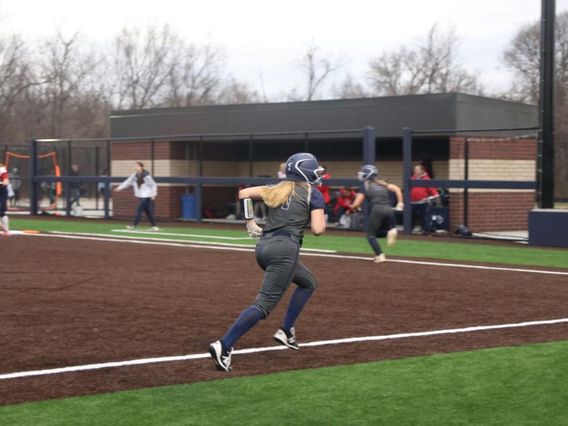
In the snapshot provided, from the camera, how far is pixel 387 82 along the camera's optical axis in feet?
199

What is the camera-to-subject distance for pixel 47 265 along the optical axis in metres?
14.3

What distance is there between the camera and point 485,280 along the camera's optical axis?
12664 mm

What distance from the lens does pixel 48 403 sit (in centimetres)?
584

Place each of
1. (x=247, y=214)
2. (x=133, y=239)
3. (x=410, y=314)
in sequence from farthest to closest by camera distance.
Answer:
(x=133, y=239) → (x=410, y=314) → (x=247, y=214)

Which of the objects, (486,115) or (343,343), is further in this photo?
(486,115)

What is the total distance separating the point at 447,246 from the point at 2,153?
1071 inches

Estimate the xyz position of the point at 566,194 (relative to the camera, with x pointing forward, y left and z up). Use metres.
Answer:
(18.77, -6.28, 0.42)

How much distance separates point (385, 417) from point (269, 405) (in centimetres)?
81

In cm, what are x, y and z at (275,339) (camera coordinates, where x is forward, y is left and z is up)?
(755, 7, -113)

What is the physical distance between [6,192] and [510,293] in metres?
13.3

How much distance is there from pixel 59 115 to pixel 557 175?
46465 millimetres

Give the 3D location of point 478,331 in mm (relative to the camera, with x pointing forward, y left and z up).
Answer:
(8562, -1974, -1198)

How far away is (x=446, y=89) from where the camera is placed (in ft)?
196

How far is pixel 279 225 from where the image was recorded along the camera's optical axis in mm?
7047

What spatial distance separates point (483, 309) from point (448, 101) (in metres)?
14.5

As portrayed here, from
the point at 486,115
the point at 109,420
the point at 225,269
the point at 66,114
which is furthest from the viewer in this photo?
the point at 66,114

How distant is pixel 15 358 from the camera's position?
23.7 ft

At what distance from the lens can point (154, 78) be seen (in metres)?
64.9

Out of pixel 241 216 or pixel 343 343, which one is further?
pixel 241 216

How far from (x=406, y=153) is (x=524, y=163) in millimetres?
5235

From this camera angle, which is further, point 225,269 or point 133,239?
point 133,239

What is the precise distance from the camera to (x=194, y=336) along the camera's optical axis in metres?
8.29
